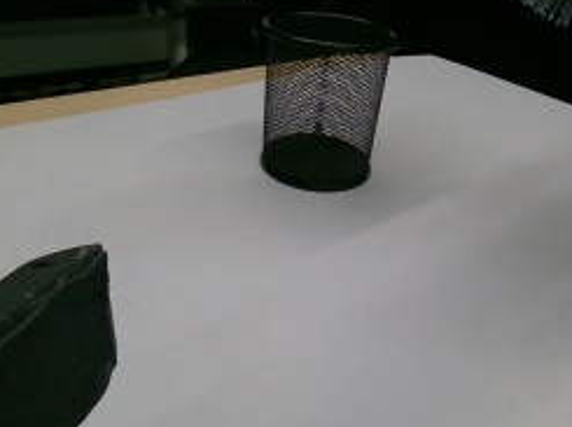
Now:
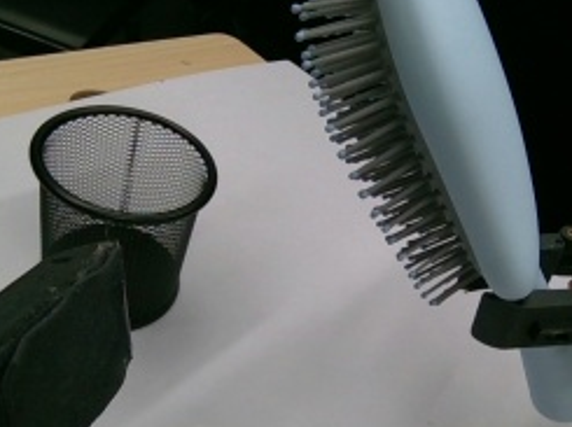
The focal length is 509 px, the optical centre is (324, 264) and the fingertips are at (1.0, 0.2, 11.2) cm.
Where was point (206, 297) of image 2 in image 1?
[396, 174]
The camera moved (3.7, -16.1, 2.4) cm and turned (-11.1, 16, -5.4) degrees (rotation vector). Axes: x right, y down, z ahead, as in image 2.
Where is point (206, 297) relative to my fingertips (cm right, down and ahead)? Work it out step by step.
Same point in image 1: (396, 174)
Lens distortion: small
With the camera's turn undone = (396, 174) rotated by (11.1, -16, 5.4) degrees = (266, 68)
Shift in y = 68 − 297 = -229 px
Pixels from centre = 68 − 264 = -196 px
Depth = (focal length × move down − pixels from centre × move ahead) / shift = (509 × (-16.1) − (-196) × 2.4) / (-229) = (-8194.9 − (-470.4)) / (-229) = -7724.5 / (-229) = 33.7 cm
Right of the camera = (x − centre x) × depth / focal length = (206 − 324) × 33.7 / 509 = -7.8 cm
Down from the camera = (y − centre y) × depth / focal length = (297 − 264) × 33.7 / 509 = 2.2 cm
Offset = (right, down, depth) − fingertips = (-7.8, 2.2, 33.7) − (1.0, 0.2, 11.2) = (-8.8, 2.0, 22.5) cm
Between the fingers? no
